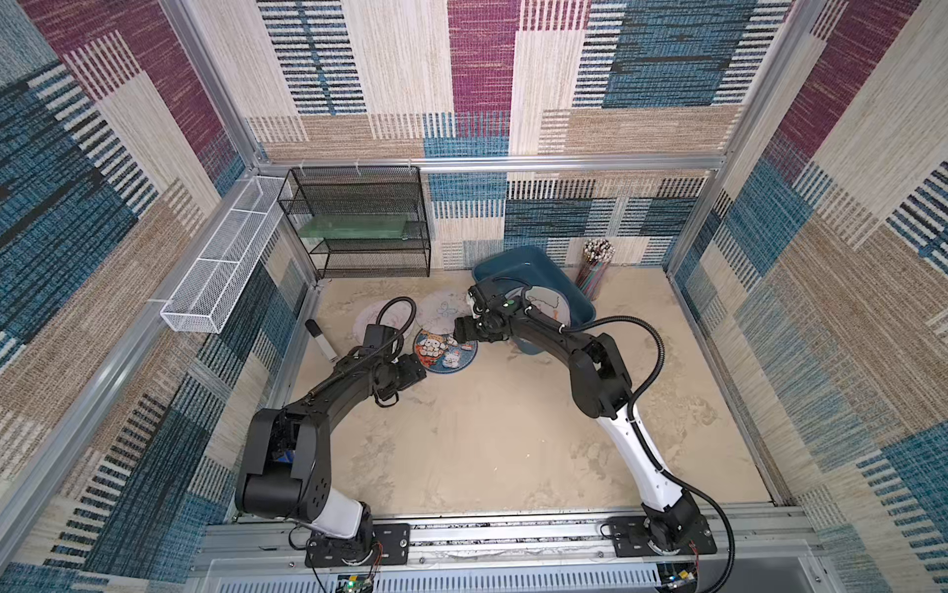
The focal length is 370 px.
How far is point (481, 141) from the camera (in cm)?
93.4
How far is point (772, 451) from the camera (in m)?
0.86
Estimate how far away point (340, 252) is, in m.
1.18
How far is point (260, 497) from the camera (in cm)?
44.2
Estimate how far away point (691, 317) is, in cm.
116.8
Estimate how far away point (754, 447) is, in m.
0.92
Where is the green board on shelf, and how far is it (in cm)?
(322, 227), 100.2 cm
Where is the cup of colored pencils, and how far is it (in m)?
(598, 252), 1.027 m
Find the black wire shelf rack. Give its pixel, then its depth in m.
(356, 224), 1.027 m
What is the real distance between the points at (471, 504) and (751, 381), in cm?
74.0
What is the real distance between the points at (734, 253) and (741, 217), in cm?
9.1
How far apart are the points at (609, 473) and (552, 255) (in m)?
0.68
